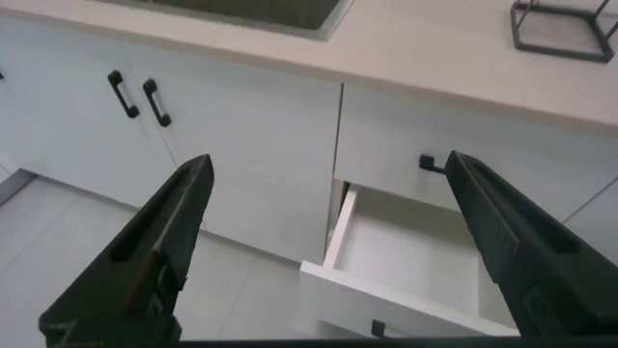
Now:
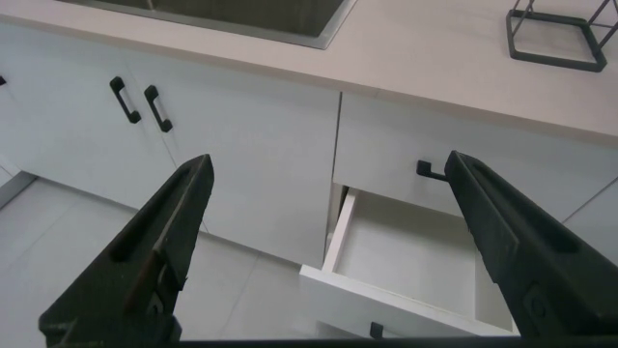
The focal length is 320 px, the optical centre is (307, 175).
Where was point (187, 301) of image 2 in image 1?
[187, 300]
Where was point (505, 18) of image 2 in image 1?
[509, 11]
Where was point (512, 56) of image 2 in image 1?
[516, 48]
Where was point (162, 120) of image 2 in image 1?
[161, 115]
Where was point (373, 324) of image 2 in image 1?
[374, 322]
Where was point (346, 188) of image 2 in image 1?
[347, 184]
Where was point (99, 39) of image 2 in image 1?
[97, 31]
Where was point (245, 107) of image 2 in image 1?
[245, 101]
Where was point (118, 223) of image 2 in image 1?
[117, 222]
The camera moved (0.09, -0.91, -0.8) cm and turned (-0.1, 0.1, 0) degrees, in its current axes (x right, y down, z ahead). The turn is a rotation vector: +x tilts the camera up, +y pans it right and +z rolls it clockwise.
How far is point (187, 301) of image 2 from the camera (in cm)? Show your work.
Same point in image 1: (187, 300)
Lens distortion: small
With the camera's turn undone = (187, 300) rotated by (0.1, -0.1, 0) degrees = (186, 299)
Parallax in y = 299 - 301 = -2 px, too small to triangulate
Estimated depth ~ 90.7 cm
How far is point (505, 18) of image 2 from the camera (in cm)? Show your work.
Same point in image 1: (509, 11)
Lens distortion: small
With the camera's turn undone = (509, 11) rotated by (0.1, -0.1, 0) degrees = (508, 10)
Parallax in y = 10 - 18 = -8 px, too small to triangulate
Estimated depth ~ 52.0 cm
